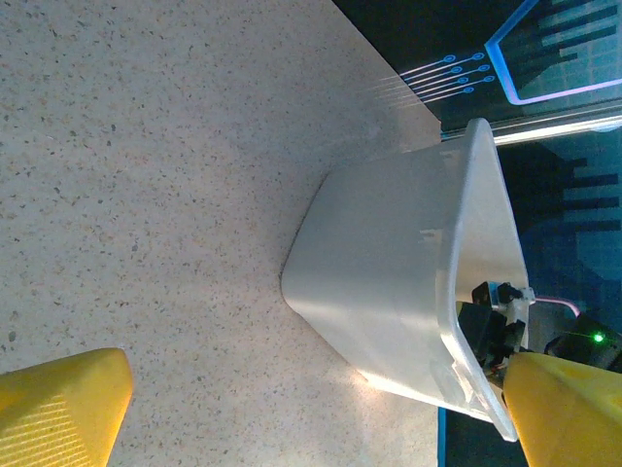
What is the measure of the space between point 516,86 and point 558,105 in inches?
4.83

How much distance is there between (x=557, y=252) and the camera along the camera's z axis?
2.368 ft

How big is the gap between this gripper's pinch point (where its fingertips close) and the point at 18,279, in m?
0.203

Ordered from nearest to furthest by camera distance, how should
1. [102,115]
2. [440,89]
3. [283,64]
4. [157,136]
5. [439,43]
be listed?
[102,115]
[157,136]
[283,64]
[439,43]
[440,89]

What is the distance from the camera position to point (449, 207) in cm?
29.2

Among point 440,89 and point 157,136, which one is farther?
point 440,89

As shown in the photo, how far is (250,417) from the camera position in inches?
13.56

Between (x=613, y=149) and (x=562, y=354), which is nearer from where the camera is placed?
(x=562, y=354)

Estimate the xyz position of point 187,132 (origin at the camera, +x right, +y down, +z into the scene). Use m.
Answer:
(-0.099, -0.080, 0.303)

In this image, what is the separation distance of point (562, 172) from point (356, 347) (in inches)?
23.77

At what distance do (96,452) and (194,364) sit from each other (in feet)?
0.760

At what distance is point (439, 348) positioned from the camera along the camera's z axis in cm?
29.6

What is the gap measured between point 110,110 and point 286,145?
0.183 metres

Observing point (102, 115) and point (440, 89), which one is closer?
point (102, 115)

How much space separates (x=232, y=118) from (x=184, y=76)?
0.181 ft

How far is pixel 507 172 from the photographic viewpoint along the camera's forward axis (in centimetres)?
79.9

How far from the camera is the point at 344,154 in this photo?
1.613 feet

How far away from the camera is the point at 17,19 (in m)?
0.215

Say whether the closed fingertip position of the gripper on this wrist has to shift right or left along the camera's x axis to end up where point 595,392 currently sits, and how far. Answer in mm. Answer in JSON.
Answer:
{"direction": "right", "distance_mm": 51}

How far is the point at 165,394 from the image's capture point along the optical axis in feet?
0.915

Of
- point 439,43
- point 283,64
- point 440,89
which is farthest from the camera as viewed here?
point 440,89

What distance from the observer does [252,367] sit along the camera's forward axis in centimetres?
34.9

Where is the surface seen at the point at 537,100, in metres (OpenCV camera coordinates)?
(0.424, -0.247, 0.700)

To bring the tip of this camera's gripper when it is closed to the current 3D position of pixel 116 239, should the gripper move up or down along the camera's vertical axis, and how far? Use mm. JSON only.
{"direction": "up", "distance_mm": 30}

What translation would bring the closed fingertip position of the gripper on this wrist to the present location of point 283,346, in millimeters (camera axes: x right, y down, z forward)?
(-29, 81, 291)

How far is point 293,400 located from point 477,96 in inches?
24.52

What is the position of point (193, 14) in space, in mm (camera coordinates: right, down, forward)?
(-97, -182, 312)
